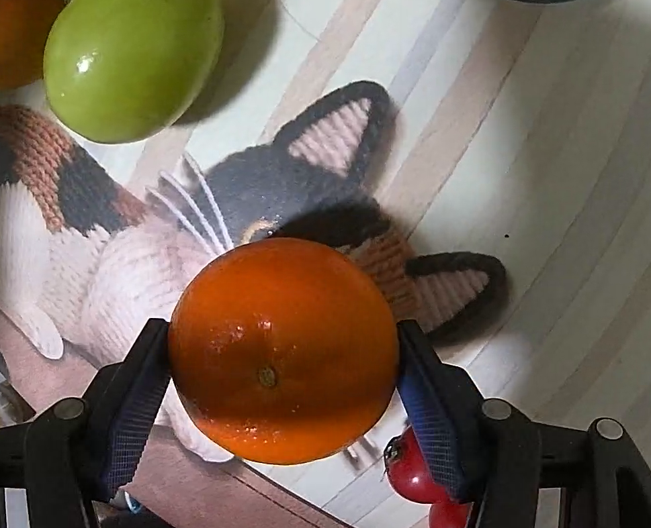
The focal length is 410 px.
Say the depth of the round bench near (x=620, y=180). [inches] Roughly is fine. 4
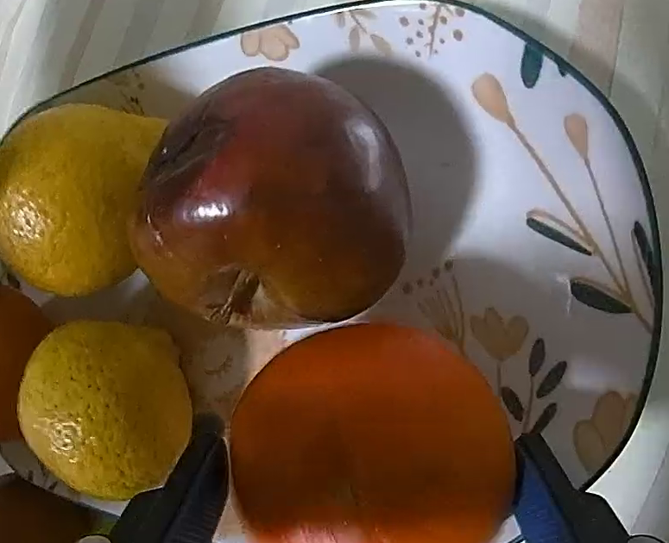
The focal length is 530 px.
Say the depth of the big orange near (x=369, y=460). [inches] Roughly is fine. 4
